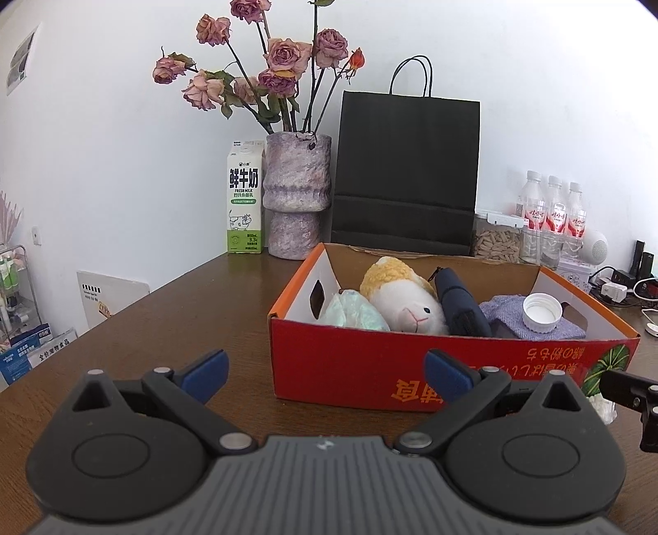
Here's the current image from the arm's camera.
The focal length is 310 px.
### Which is nearest the camera out of the navy pouch located at [460, 304] and the milk carton located at [244, 197]?
the navy pouch

### I need to know which is nearer the camera, the black paper bag located at [406, 173] or the plush sheep located at [406, 296].
the plush sheep

### How far apart, point to point, are the plush sheep located at [406, 296] and the black paper bag located at [406, 173] (m)?
0.32 m

### camera to point [182, 399] distance pls
Use m.
0.07 m

### Quick check: how far is the pale green packet located at [353, 312] from the red cardboard box located at [350, 362] (m)?
0.04 m

### am i right that point [434, 493] is further from camera than the red cardboard box located at [350, 362]
no

### What's the camera depth reading for the pale green packet located at [353, 312] (m)?
0.21 m

